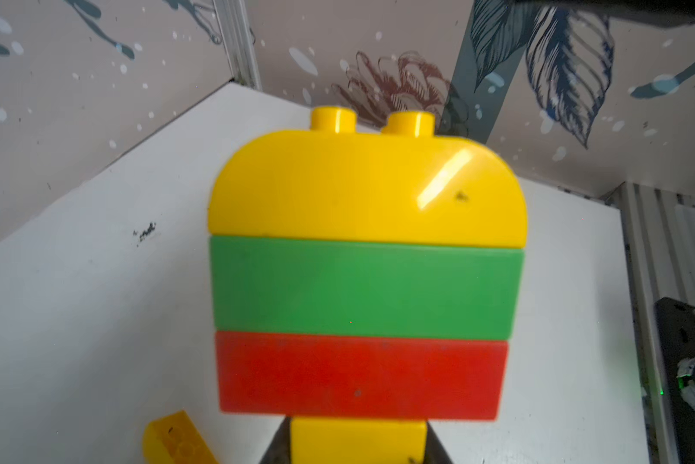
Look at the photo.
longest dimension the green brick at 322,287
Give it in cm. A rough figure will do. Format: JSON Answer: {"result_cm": 7}
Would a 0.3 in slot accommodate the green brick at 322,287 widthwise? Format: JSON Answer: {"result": false}
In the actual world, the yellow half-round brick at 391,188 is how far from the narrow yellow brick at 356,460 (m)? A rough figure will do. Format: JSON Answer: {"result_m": 0.06}
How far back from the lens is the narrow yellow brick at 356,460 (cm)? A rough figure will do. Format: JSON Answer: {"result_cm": 7}
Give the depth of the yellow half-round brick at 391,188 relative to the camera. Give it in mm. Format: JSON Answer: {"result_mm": 61}
